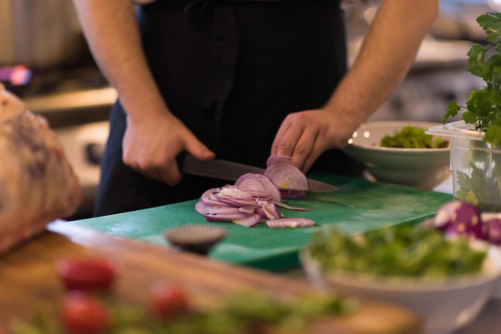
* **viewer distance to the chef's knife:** 1.4m
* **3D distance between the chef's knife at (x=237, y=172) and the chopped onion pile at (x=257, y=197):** 0.1m
